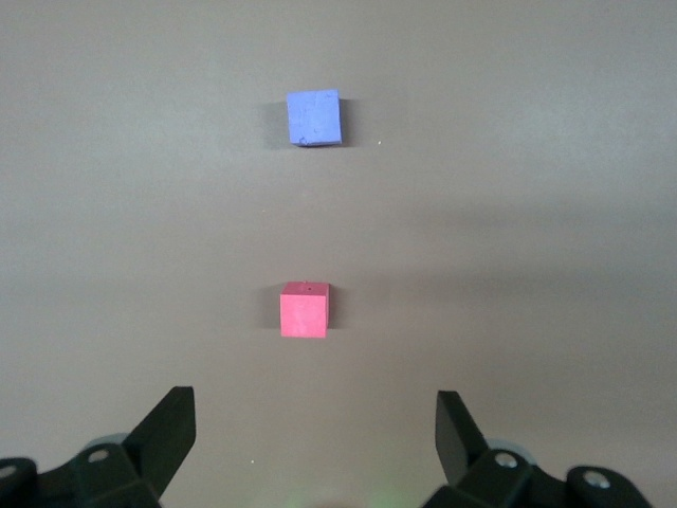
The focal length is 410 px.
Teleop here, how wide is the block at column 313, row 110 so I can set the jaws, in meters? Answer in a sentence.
The block at column 313, row 110 has a width of 0.060 m.
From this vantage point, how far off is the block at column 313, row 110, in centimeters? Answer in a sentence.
The distance between the lens and the block at column 313, row 110 is 48.5 cm.
